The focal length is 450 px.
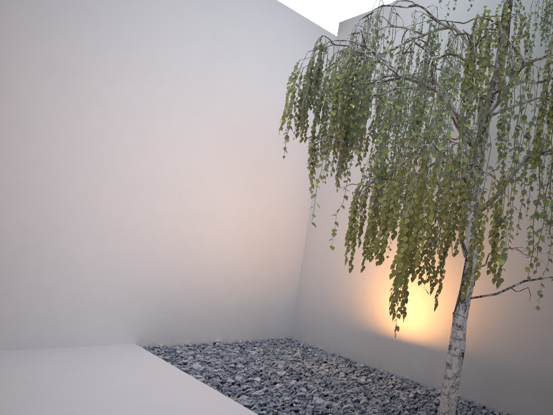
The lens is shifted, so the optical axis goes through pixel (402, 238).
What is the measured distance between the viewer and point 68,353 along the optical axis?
3.10 meters

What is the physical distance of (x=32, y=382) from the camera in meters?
2.49

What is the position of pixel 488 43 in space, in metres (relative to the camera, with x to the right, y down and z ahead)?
(0.37, -0.90, 2.10)

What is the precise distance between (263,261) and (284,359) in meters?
1.06

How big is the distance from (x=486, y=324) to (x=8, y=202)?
3306 mm

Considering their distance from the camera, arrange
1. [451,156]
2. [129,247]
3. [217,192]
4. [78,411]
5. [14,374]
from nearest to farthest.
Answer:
[451,156] → [78,411] → [14,374] → [129,247] → [217,192]

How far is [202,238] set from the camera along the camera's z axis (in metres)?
3.93

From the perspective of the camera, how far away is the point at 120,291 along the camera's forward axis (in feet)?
11.4

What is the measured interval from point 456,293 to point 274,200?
2098 mm

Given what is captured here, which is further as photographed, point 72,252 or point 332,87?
point 72,252

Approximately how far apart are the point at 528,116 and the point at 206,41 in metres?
2.76

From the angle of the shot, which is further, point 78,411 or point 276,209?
point 276,209

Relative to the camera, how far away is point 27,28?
295cm

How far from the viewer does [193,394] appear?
8.59 ft

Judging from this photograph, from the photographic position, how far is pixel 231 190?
4104 millimetres

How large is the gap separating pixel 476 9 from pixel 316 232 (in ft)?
8.23

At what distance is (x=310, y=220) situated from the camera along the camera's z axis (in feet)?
15.6

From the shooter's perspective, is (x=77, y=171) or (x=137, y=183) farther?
(x=137, y=183)

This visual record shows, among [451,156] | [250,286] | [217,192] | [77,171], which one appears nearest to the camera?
[451,156]

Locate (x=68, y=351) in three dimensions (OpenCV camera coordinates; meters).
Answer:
(-2.32, 0.79, 3.15)

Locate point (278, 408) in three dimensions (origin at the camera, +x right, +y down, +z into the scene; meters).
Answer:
(-0.71, 0.99, 2.63)

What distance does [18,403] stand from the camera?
2.19 m

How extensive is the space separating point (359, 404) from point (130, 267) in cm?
212
